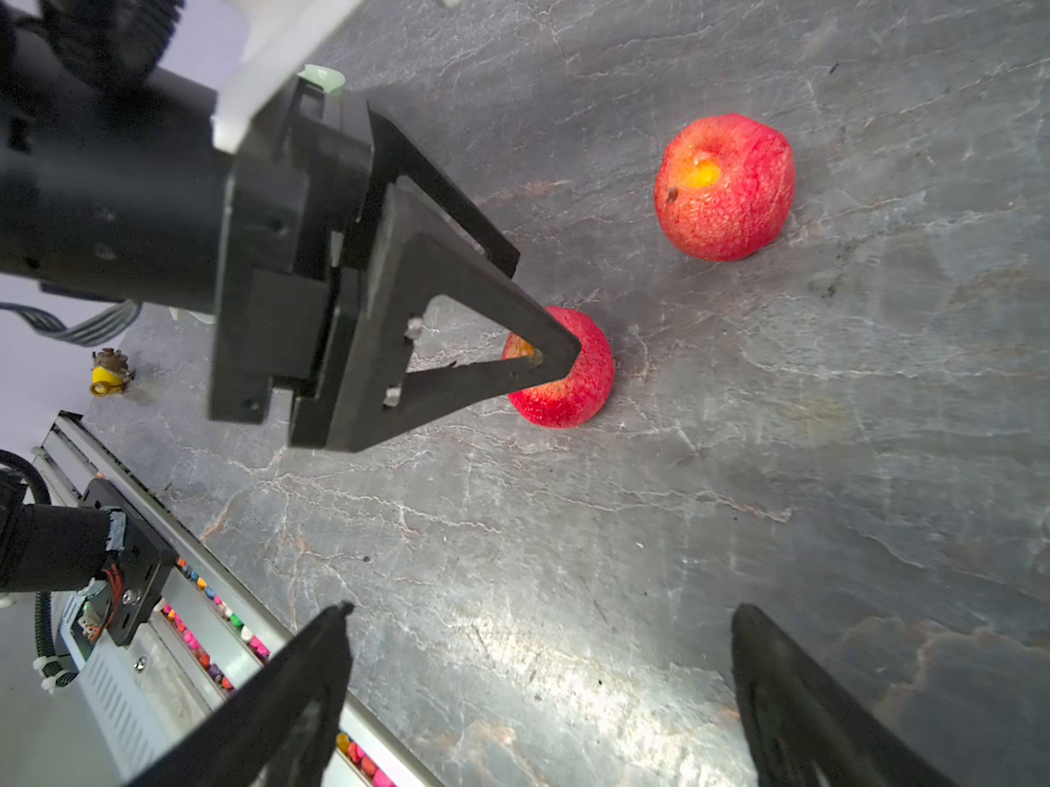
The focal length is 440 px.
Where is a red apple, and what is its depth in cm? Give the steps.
Location: (726, 173)
Opposite edges: (660, 168), (790, 208)
Apparent span = √((790 − 660)² + (208 − 168)²) = 136 px
True span ≈ 5.4 cm
Distance from the camera = focal length × true span ÷ apparent span = 440 × 5.4 ÷ 136 = 17.5 cm
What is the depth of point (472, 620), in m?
0.215
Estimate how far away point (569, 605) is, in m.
0.195
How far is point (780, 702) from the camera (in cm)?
7.6
